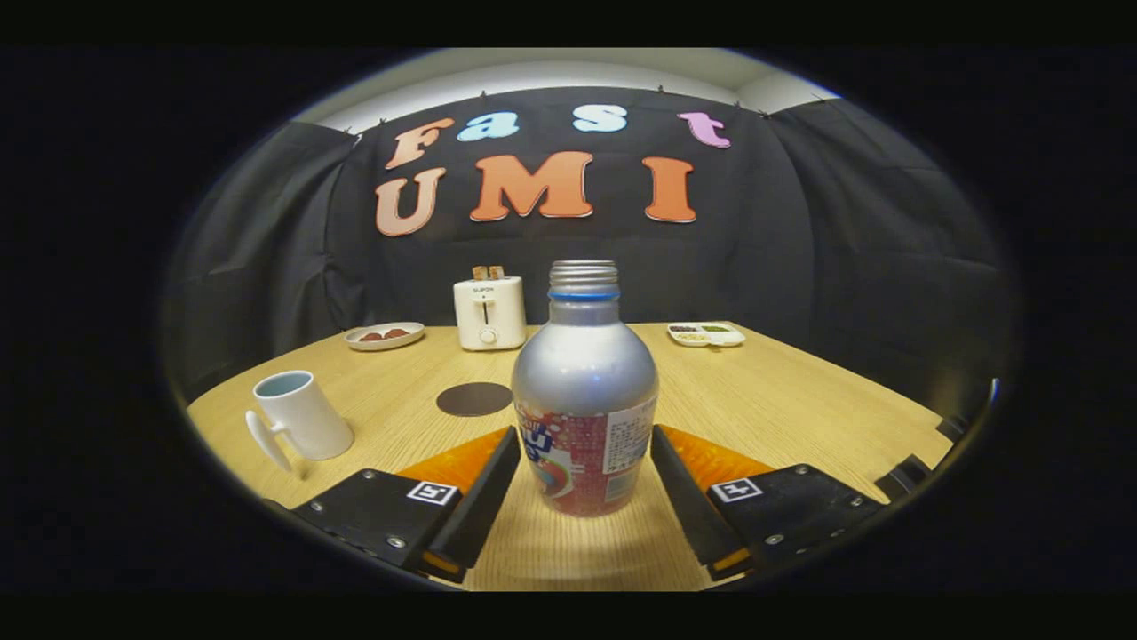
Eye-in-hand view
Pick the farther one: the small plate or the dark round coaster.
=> small plate
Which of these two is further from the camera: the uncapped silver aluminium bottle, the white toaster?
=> white toaster
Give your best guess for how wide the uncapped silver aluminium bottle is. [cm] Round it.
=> 6
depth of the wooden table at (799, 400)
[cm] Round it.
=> 28
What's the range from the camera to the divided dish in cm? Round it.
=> 59
